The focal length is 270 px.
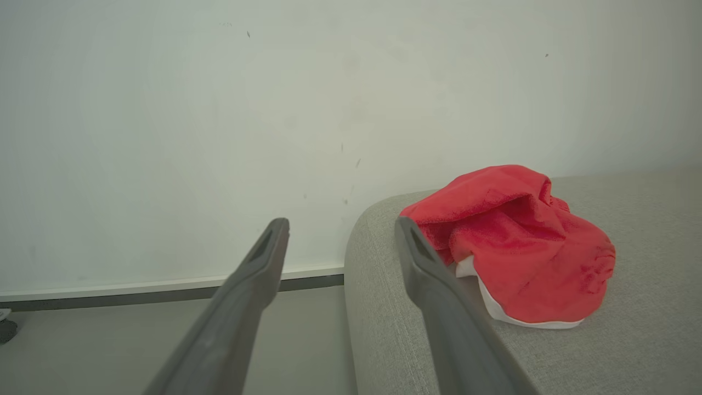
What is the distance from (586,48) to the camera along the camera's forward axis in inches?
18.97

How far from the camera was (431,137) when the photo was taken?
1.797 ft

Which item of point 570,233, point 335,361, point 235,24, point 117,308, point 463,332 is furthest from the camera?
point 117,308

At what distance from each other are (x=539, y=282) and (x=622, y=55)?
2.019 ft

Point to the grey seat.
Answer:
(630, 339)

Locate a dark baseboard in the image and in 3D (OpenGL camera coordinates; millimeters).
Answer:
(164, 296), at (-485, -205, -671)

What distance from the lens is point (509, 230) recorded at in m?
0.23

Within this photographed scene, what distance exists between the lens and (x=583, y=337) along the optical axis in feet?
0.64

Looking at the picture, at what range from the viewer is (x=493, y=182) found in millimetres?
243

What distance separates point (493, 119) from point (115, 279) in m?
0.96

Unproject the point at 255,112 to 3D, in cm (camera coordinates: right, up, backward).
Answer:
(-17.9, 19.7, -49.3)

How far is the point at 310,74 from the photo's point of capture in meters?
0.47

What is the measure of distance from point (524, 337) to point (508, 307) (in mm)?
30

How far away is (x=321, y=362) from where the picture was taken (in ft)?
1.77

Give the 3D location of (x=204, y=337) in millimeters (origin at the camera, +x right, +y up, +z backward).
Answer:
(-35, -28, -61)

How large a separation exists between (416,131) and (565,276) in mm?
398

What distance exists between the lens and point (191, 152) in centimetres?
51.4

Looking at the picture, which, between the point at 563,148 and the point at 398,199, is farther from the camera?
the point at 563,148
